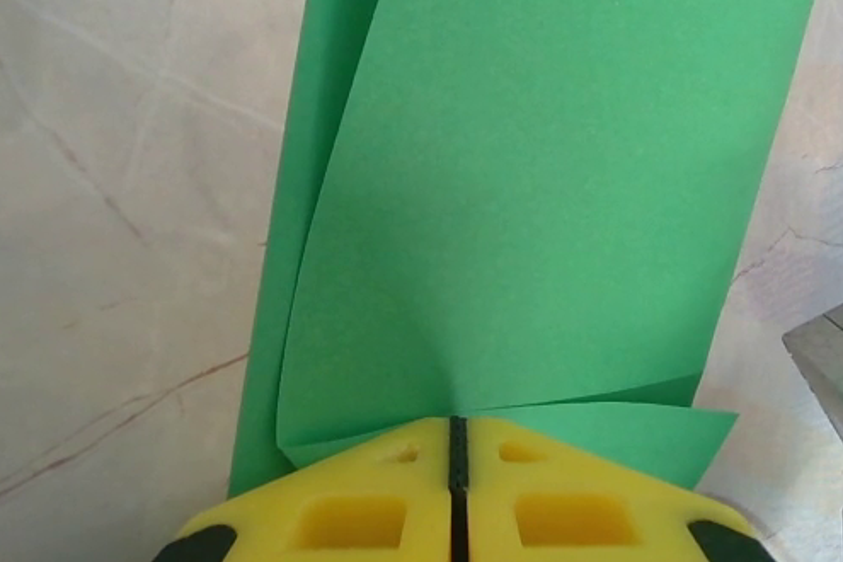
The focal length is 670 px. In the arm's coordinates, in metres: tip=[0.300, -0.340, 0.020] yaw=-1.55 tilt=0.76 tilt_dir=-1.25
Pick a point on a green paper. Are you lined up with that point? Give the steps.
Green paper: pixel (581, 51)
Where the gripper would land if lowered vertically: (447, 446)
Offset right in the image ≈ 0.023 m
Offset up in the image ≈ 0.054 m
Image right, in the arm's axes = (cos(yaw), sin(yaw)) = (cos(-1.55), sin(-1.55)) = (0.021, -1.000)
Image up, in the arm's axes = (-sin(yaw), cos(yaw)) = (1.000, 0.021)
Move = offset right × image right + offset up × image up = 0.023 × (0.021, -1.000) + 0.054 × (1.000, 0.021) = (0.054, -0.022) m
Target = tip + move = (0.300, -0.340) + (0.054, -0.022) = (0.354, -0.362) m
Distance to move = √(0.054² + (-0.022)²) = 0.058 m
Lined up (within 0.02 m)? 0.058 ≥ 0.02, so no
